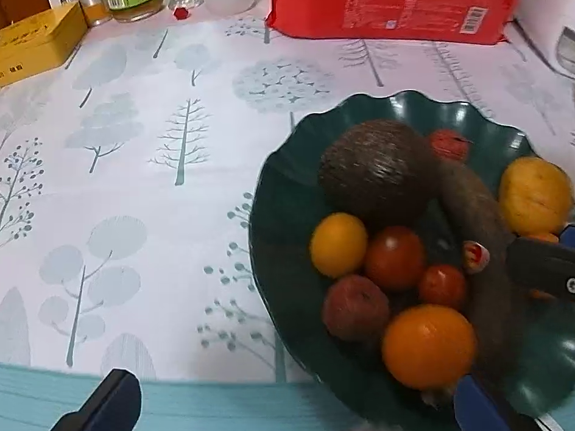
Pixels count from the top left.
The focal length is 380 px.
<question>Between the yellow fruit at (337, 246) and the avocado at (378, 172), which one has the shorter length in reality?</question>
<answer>The yellow fruit</answer>
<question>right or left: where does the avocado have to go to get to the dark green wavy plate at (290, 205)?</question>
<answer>Left</answer>
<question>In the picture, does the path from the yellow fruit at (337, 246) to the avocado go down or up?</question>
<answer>Up</answer>
